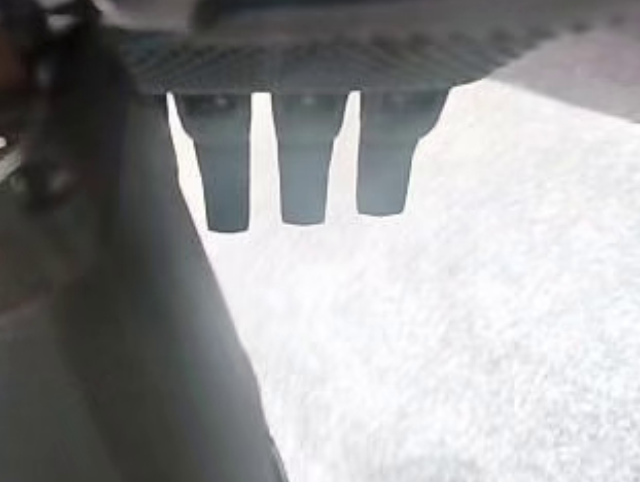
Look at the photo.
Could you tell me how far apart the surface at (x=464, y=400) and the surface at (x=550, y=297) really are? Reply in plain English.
The distance of the surface at (x=464, y=400) from the surface at (x=550, y=297) is about 13.4 cm.
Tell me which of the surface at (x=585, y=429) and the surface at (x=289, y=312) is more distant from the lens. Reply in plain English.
Seen from the camera, of the surface at (x=585, y=429) and the surface at (x=289, y=312) the further one is the surface at (x=289, y=312).
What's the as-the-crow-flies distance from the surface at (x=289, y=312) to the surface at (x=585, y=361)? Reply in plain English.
Going straight from the surface at (x=289, y=312) to the surface at (x=585, y=361) covers 31.7 cm.
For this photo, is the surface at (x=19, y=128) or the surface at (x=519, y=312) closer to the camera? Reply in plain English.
From the camera's viewpoint, the closer of the surface at (x=19, y=128) and the surface at (x=519, y=312) is the surface at (x=19, y=128).
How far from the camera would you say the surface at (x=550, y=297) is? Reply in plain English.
From the viewpoint of this photo, the surface at (x=550, y=297) is 63.8 cm away.
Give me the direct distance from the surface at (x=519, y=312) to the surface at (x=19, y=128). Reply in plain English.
In the real scene, the surface at (x=519, y=312) and the surface at (x=19, y=128) are separated by 63.4 cm, point to point.
